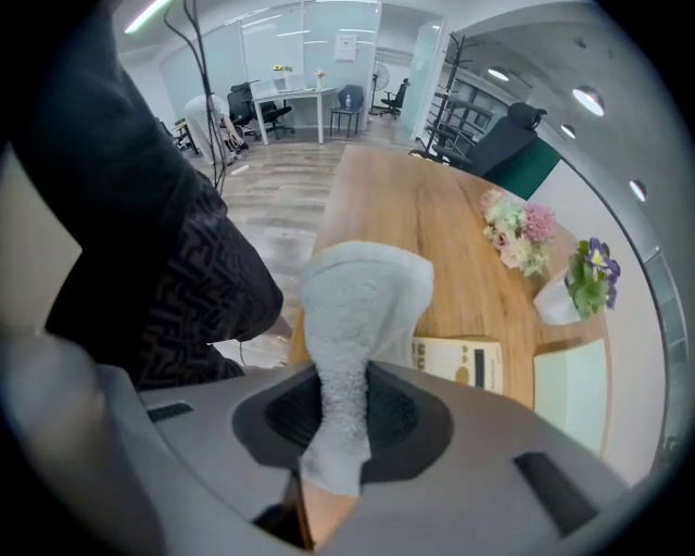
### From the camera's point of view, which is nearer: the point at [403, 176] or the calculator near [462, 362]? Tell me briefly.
That's the calculator near [462, 362].

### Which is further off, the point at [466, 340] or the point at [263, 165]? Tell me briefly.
It would be the point at [263, 165].

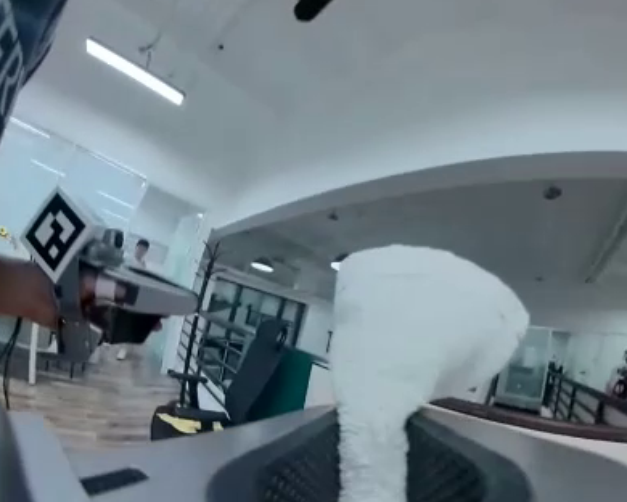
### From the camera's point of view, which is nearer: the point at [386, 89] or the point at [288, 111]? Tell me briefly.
That's the point at [386, 89].

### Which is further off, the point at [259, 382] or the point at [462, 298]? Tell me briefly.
It would be the point at [259, 382].

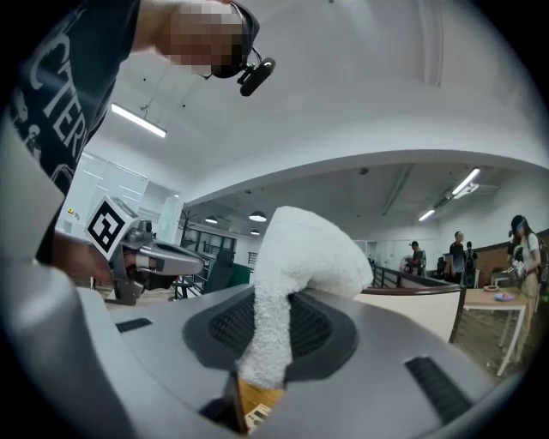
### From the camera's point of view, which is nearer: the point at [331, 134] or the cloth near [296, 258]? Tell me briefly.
That's the cloth near [296, 258].

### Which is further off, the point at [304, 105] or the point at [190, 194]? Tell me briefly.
It would be the point at [190, 194].

